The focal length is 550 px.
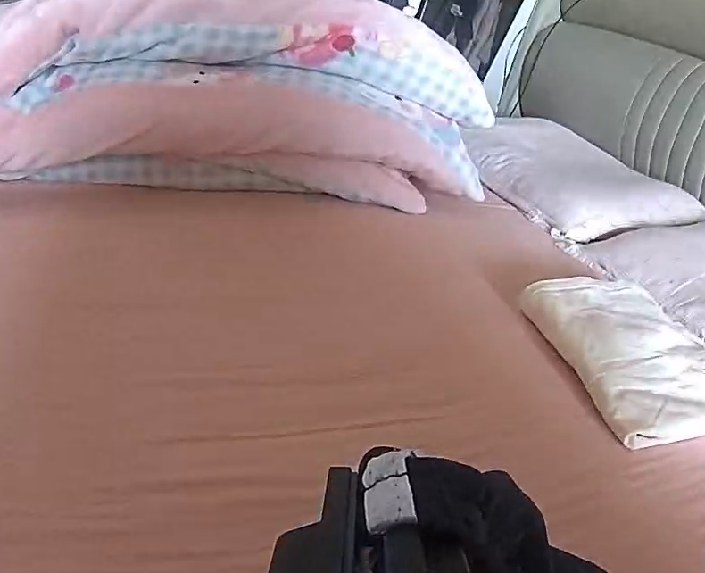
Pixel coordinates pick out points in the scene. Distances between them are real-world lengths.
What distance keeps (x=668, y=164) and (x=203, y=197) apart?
3.249 ft

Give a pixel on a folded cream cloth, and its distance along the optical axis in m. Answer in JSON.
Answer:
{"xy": [633, 355], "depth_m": 0.531}

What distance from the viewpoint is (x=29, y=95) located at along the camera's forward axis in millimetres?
686

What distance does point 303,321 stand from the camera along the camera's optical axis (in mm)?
567

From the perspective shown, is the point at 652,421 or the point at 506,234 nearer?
the point at 652,421

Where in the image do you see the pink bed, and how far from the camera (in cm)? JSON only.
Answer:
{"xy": [195, 355], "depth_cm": 49.3}

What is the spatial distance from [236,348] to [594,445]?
0.344m

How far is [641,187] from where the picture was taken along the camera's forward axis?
1009 mm

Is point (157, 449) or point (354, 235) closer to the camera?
point (157, 449)

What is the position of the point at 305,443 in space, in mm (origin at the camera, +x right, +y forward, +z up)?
(-37, 421, -122)

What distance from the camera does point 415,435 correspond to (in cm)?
44.4

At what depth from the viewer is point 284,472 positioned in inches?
15.33

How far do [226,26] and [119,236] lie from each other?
1.113 feet

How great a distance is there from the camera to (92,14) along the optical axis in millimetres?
667

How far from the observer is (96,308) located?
1.746 ft

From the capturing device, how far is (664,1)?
3.698 ft

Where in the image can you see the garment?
(490, 525)

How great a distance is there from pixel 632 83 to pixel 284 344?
45.90 inches

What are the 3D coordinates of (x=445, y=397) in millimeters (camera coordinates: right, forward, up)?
(85, 491, -100)

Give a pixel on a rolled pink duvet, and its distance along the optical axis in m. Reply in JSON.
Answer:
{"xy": [195, 87], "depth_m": 0.740}
